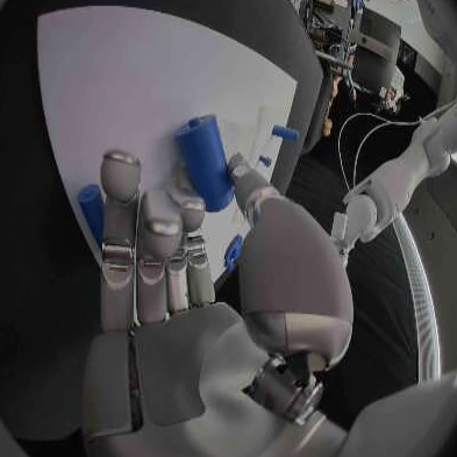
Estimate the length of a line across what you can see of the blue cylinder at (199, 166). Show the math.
Physical size ≈ 3.4 cm
Opposite edges: (185, 170), (225, 160)
Size in the image = √((225 − 185)² + (170 − 160)²) = 41 px
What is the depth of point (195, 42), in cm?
8.6
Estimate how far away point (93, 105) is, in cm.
6.2
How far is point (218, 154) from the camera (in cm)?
11.9
